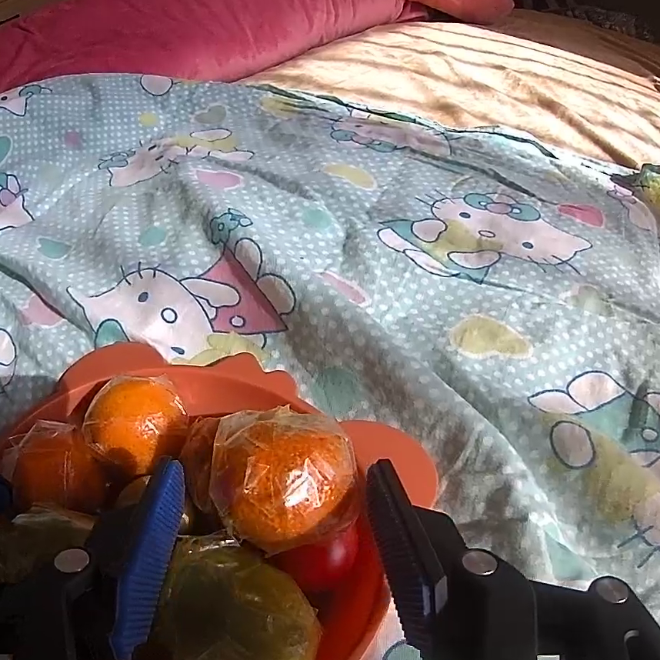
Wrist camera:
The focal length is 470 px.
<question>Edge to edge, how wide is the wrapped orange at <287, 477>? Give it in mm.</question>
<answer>Close to 38 mm.</answer>
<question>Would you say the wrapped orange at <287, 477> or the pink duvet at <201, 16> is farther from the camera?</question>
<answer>The more distant is the pink duvet.</answer>
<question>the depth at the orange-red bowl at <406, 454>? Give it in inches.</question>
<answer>Depth: 6.0 in.</answer>
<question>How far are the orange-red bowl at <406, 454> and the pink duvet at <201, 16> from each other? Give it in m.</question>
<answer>Roughly 0.533 m.</answer>
